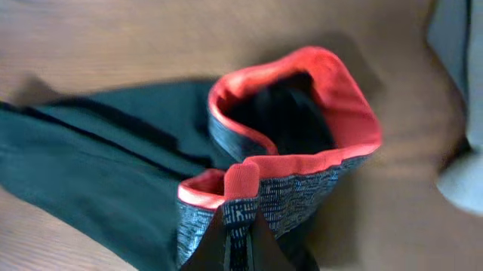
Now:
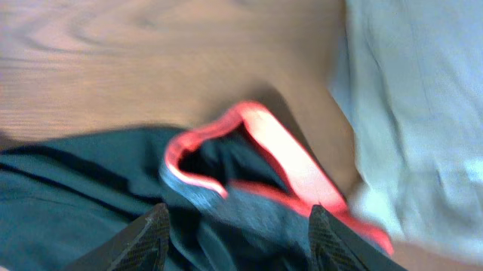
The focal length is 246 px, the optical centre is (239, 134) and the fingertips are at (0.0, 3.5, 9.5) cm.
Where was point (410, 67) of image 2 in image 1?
out of view
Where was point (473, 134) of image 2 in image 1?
out of view
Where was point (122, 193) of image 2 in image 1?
[170, 151]
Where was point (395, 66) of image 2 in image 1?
out of view
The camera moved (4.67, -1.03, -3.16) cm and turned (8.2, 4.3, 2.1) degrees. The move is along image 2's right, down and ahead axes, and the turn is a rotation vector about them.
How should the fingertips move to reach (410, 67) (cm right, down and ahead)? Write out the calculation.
Same point in image 1: out of view, so can't triangulate
Depth ~ 22.5 cm
Right of the camera ~ 15.9 cm
Down from the camera ~ -6.2 cm
From the fingertips = (right, down, depth) - fingertips = (15.9, -6.2, 22.5) - (0.0, 3.5, 9.5) = (15.9, -9.7, 13.0) cm
Between the fingers? no
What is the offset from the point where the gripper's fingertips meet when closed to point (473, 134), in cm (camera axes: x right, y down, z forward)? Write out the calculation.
Same point in image 1: out of view, so can't triangulate
Depth ~ 20.8 cm
Right of the camera ~ 20.1 cm
Down from the camera ~ 0.0 cm
From the fingertips = (right, down, depth) - fingertips = (20.1, 0.0, 20.8) - (0.0, 3.5, 9.5) = (20.1, -3.5, 11.3) cm
Between the fingers? no
